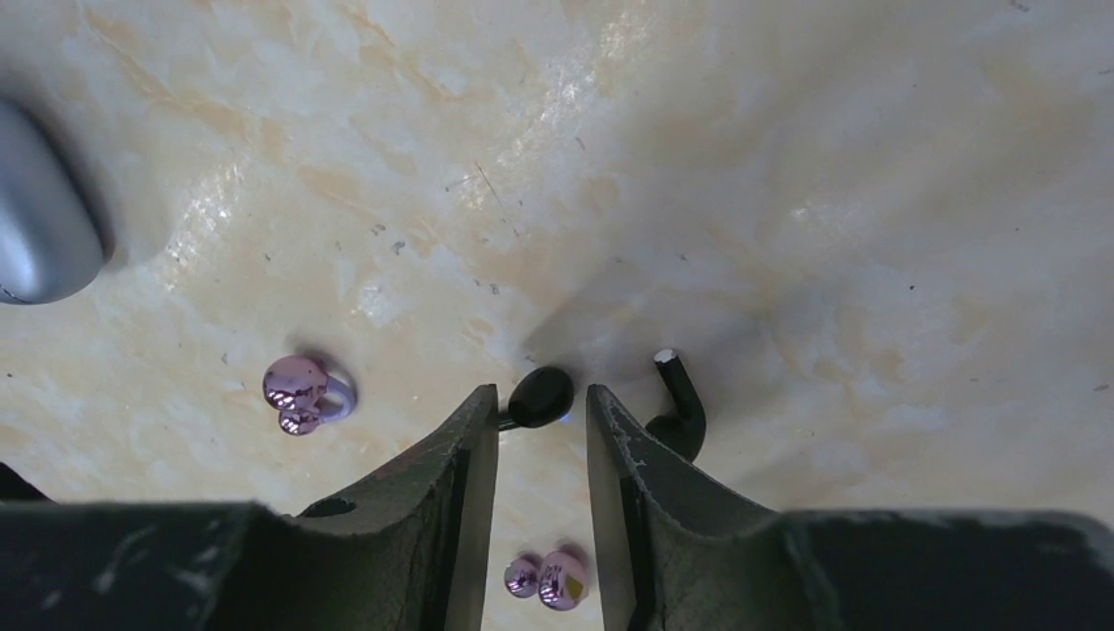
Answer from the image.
I'm about to grab the black earbud at (x=539, y=404). How wide is it?
1.7 cm
